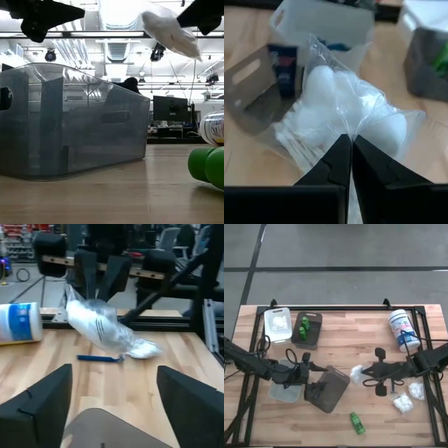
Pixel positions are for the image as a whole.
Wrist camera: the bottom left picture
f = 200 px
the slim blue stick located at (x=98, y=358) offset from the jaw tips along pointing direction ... 34.3 cm
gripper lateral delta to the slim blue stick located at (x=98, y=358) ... Left 0.8 cm
